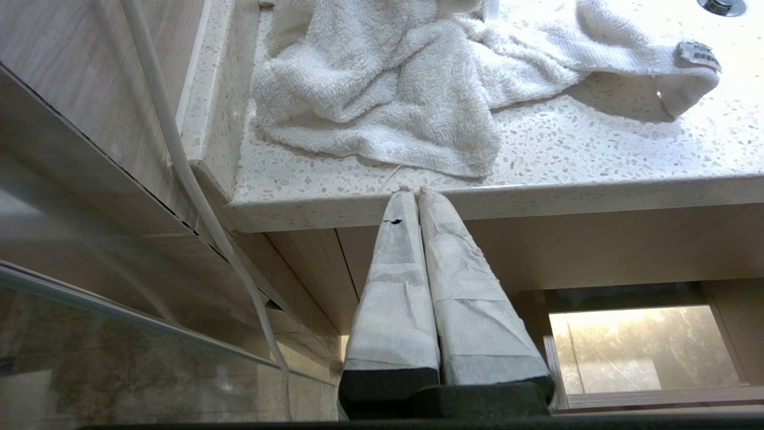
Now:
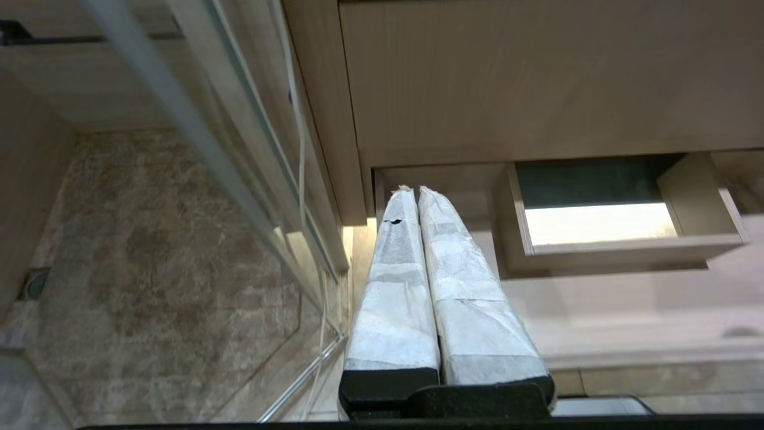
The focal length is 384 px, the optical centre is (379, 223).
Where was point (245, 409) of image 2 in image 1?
out of view
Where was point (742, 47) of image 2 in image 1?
out of view
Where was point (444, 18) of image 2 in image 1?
[479, 221]
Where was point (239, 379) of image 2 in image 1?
out of view
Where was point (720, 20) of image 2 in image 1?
out of view
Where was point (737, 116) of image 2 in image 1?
out of view
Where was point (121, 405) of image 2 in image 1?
out of view
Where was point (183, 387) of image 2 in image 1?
out of view
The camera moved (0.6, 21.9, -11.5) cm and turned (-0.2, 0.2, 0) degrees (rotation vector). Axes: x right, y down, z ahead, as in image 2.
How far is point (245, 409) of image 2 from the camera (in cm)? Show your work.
Same point in image 1: out of view, so can't triangulate
Depth by eye ≈ 80.3 cm
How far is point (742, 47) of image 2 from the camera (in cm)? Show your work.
Same point in image 1: out of view, so can't triangulate
Depth by eye ≈ 47.2 cm
